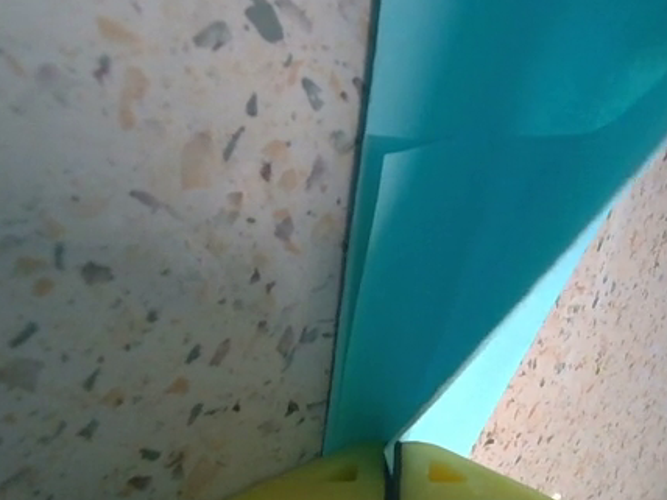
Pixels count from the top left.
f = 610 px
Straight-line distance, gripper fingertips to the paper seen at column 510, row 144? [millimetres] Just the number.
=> 52
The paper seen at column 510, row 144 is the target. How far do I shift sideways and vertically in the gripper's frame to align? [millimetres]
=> right 16, then up 48
